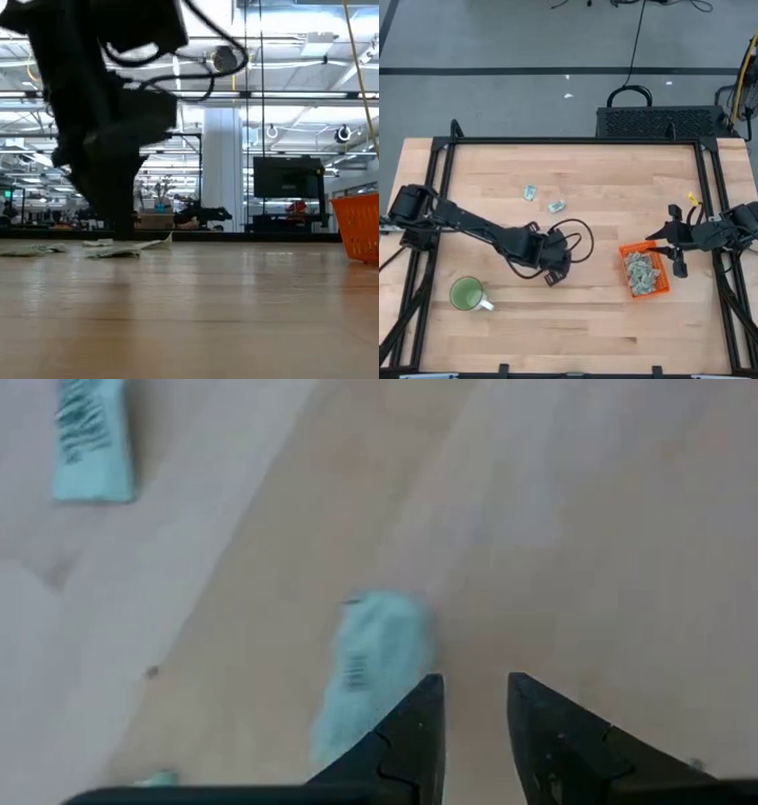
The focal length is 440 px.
Query: Is the pale green sachet at (376,667) inside 8 centimetres of the manipulator's finger tips? Yes or no?
Result: Yes.
